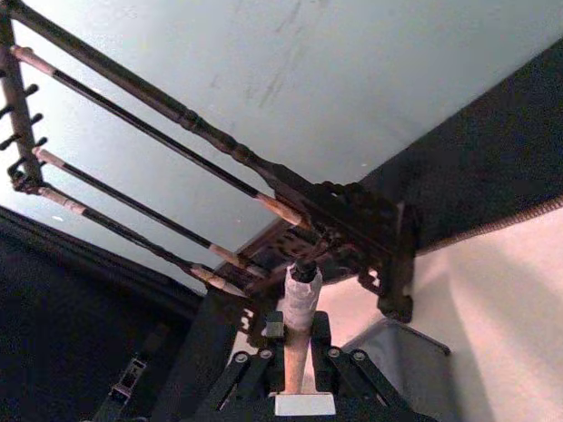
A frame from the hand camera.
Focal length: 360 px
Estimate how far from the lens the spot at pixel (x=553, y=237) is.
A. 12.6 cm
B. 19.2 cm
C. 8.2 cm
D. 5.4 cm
B
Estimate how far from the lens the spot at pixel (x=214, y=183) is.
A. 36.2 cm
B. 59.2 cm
B
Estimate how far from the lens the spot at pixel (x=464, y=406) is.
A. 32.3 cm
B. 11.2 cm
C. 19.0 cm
C
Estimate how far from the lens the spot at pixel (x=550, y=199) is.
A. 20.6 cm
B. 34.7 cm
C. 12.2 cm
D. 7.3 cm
A
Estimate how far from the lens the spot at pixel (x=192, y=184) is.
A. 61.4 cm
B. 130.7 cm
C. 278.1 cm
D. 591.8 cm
A
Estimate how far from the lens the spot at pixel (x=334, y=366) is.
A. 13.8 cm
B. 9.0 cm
A
